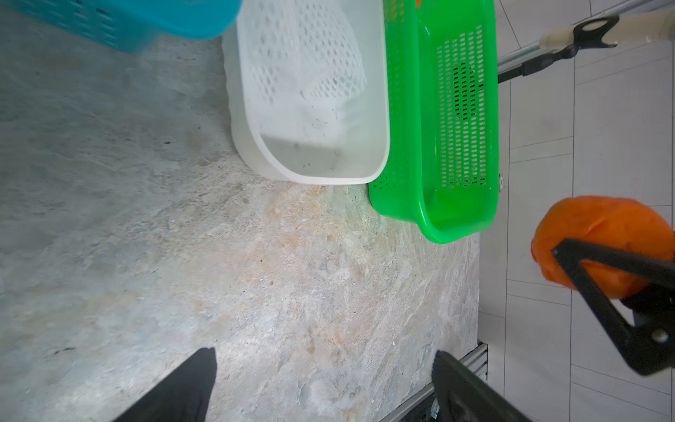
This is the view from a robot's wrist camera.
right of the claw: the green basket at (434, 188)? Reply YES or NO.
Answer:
YES
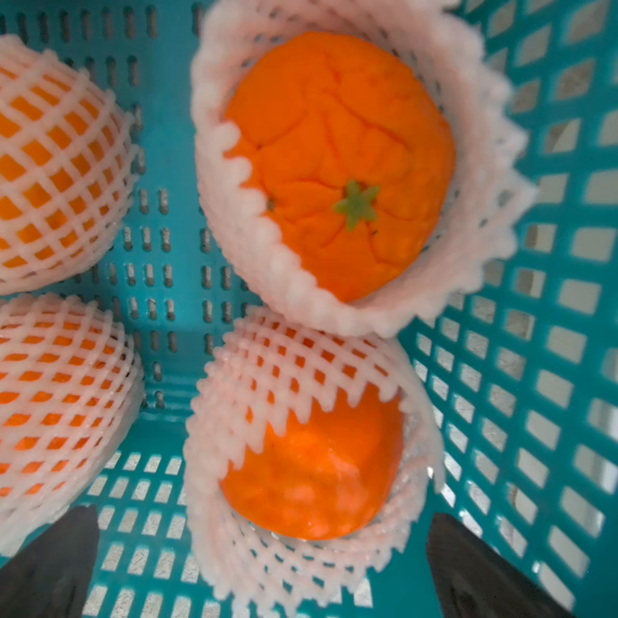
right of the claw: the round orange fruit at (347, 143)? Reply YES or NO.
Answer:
YES
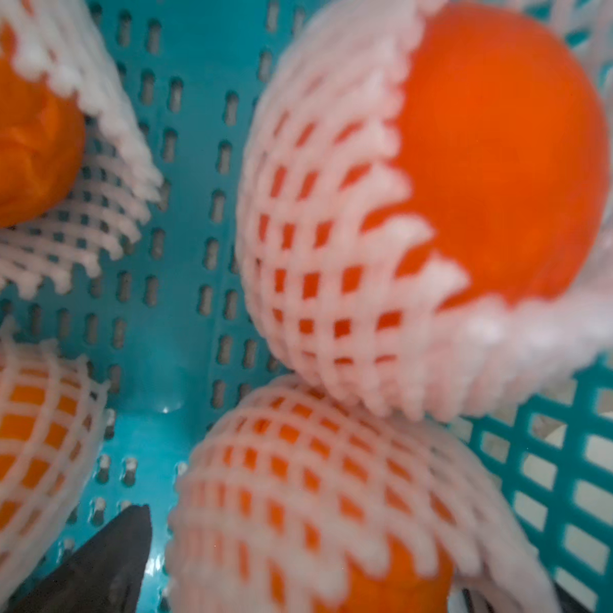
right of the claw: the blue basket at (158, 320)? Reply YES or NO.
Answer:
NO
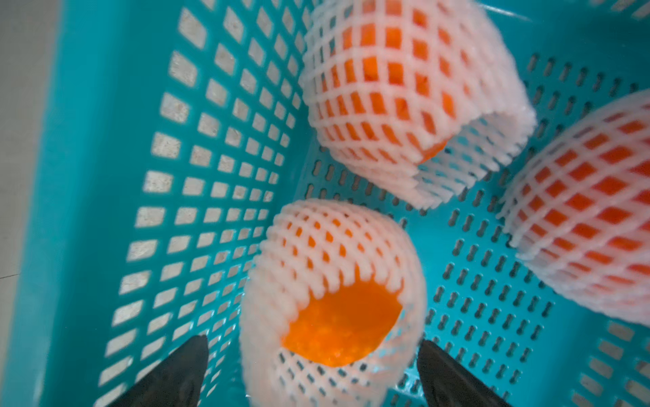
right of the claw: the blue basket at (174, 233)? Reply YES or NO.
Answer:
NO
